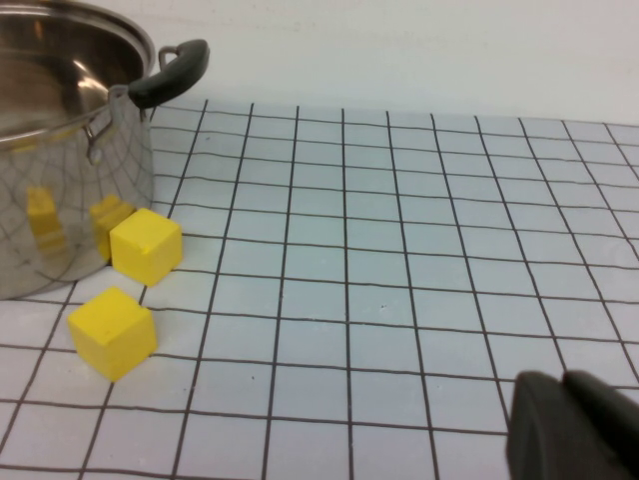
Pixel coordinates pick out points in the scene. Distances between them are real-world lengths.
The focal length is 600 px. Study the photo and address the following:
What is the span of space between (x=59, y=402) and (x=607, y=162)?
57.6cm

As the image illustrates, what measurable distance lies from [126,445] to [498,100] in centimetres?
55.7

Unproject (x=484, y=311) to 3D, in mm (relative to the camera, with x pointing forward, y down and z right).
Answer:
(461, 44, 127)

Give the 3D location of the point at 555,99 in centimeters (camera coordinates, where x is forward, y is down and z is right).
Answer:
(70.6, -17.7, 27.5)

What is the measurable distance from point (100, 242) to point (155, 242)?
0.04 metres

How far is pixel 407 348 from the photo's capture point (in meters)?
0.42

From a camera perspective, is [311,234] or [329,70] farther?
[329,70]

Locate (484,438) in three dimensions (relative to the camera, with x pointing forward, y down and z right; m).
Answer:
(0.377, 0.115, 0.103)

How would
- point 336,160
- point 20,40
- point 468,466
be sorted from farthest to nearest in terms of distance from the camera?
point 336,160
point 20,40
point 468,466

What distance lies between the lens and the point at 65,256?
1.371ft

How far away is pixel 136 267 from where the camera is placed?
44.0 cm

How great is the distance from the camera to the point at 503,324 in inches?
17.85

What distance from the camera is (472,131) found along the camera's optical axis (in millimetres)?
671

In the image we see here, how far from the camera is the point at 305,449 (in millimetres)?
358

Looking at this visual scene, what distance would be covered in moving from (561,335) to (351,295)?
157 mm

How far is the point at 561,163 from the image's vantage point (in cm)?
64.1

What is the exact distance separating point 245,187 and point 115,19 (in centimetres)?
17.0

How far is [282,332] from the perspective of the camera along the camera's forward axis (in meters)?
0.42

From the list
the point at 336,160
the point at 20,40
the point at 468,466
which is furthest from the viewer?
the point at 336,160

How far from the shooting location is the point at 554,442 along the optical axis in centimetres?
8.8

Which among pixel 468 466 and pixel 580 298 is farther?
pixel 580 298

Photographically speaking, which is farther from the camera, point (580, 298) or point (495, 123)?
point (495, 123)

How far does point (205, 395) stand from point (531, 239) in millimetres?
319
